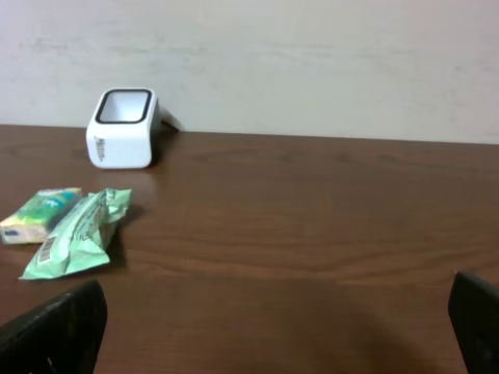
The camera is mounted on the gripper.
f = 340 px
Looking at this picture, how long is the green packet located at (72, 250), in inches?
4.0
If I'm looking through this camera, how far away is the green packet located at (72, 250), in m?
0.298
